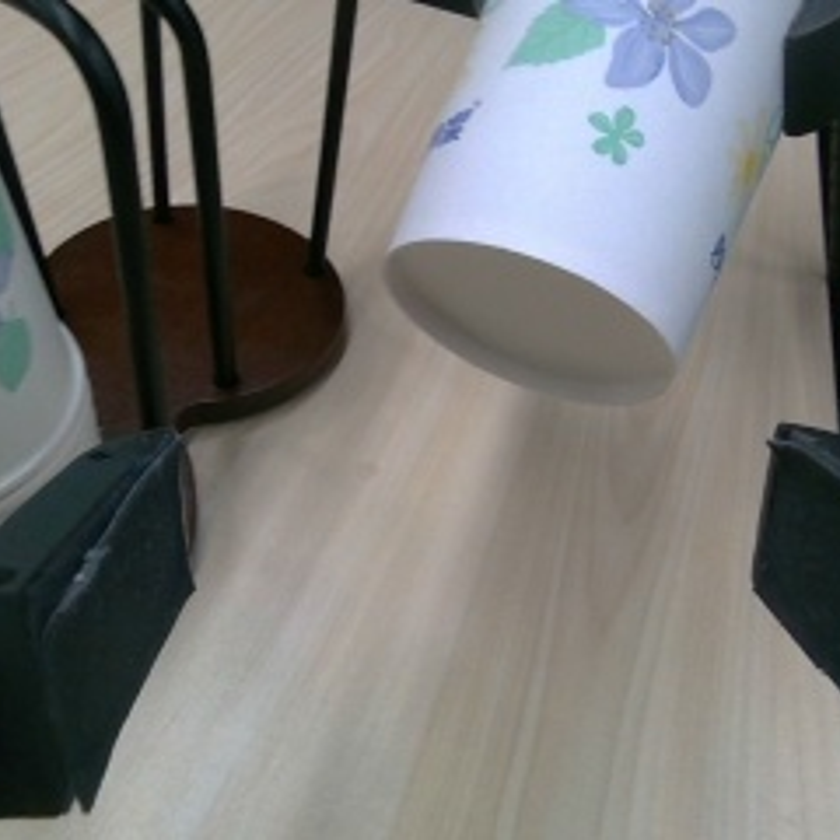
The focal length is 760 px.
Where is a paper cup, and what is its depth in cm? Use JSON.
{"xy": [607, 131], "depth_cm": 10.8}
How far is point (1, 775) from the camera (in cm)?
6.7
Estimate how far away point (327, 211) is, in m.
0.260
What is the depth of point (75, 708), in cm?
6.9
